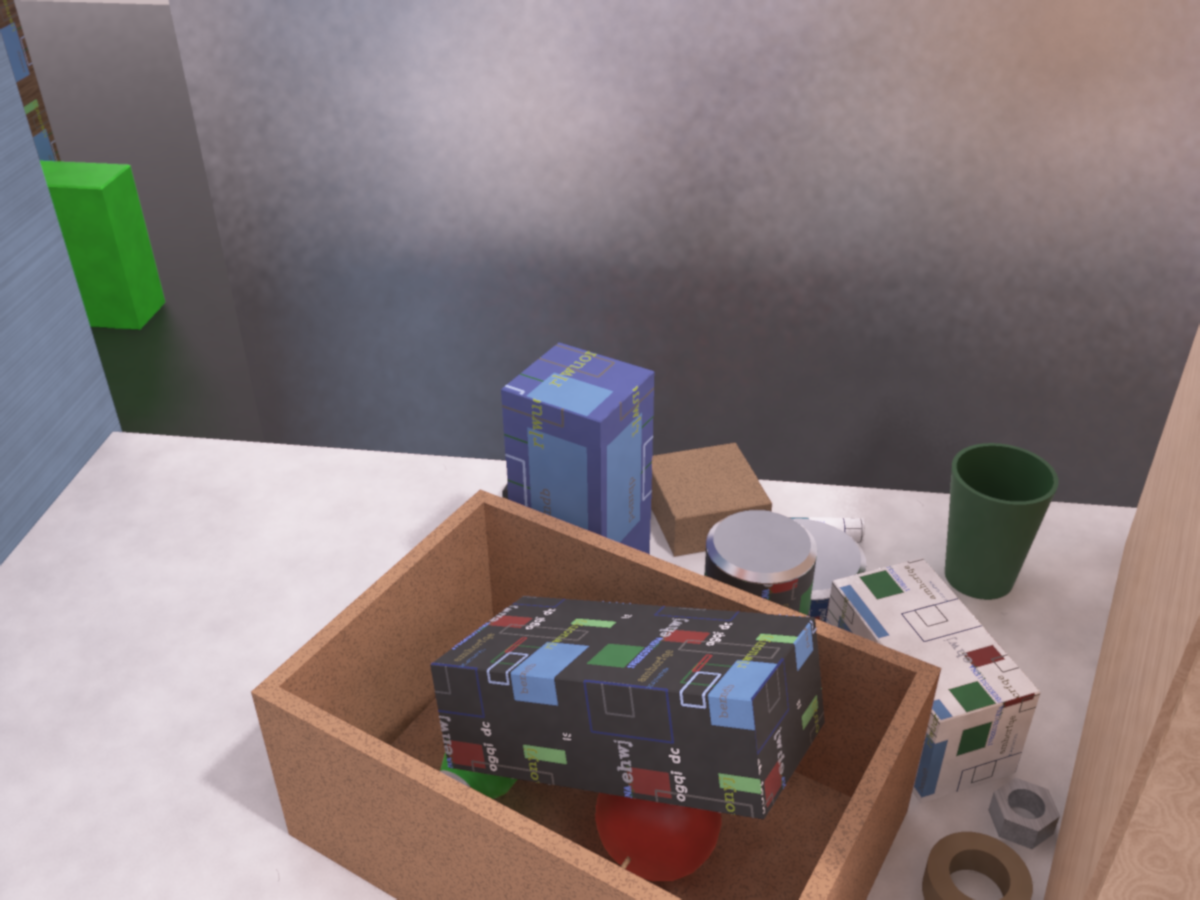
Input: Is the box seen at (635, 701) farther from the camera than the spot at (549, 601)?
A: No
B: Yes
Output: A
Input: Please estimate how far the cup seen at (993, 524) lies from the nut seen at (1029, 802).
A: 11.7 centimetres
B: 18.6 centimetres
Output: B
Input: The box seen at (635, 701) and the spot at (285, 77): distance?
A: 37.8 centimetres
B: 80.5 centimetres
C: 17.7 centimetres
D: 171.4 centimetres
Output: B
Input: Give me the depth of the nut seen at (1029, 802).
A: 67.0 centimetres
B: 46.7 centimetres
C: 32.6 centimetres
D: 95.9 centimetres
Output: A
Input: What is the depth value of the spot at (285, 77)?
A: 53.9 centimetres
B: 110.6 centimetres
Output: B
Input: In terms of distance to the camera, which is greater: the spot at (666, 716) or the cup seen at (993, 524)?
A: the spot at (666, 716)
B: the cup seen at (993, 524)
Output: B
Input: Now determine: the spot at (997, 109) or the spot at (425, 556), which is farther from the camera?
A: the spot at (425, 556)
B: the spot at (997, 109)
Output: B
